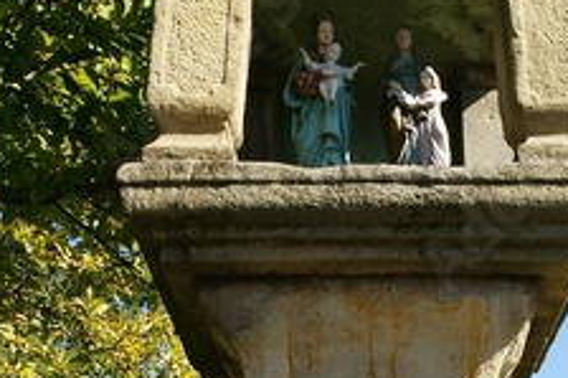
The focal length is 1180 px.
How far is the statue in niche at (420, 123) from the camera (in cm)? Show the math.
Edges: (426, 66), (436, 167)
Actual size ≈ 30.7 cm
Apparent size = √((436 − 426)² + (167 − 66)²) = 101 px
Depth = focal length × actual size ÷ apparent size = 1180 × 30.7 ÷ 101 = 358.7 cm
